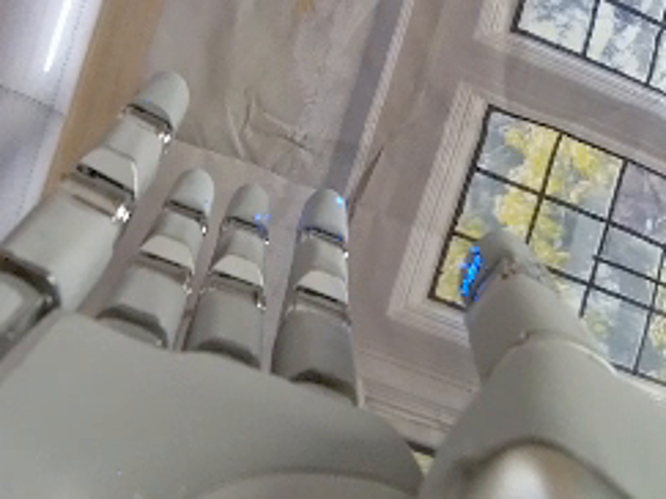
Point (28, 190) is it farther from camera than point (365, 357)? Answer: nope
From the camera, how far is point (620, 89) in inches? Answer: 22.2 inches
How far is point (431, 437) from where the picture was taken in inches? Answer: 21.5 inches
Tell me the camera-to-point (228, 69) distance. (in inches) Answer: 19.9 inches
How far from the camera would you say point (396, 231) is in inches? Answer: 20.8 inches
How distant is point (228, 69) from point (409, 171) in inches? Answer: 6.8 inches
